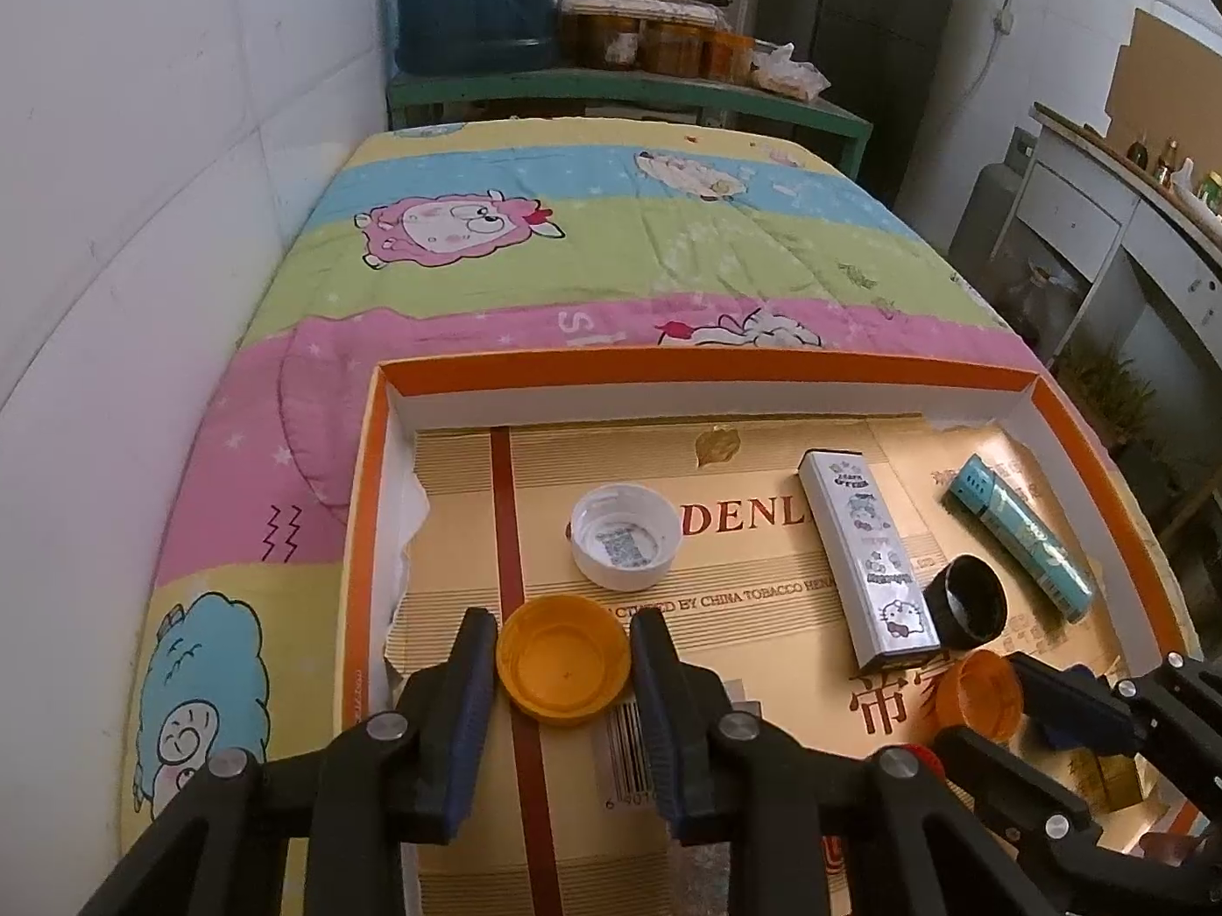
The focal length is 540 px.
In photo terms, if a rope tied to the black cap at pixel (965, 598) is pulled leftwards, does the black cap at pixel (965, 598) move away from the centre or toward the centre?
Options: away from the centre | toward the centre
toward the centre
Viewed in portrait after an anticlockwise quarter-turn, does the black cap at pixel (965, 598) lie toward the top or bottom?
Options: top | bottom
top
